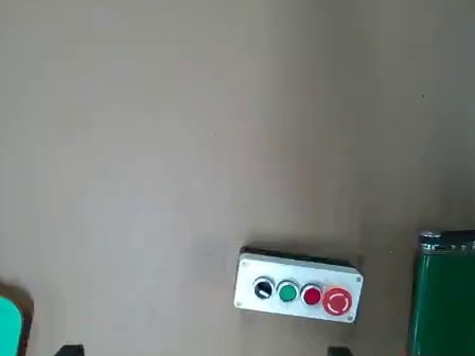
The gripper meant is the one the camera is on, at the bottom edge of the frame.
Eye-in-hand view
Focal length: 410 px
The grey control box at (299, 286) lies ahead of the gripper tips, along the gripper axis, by 39.6 centimeters.
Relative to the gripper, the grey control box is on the right.
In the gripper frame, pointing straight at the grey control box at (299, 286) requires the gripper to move down.
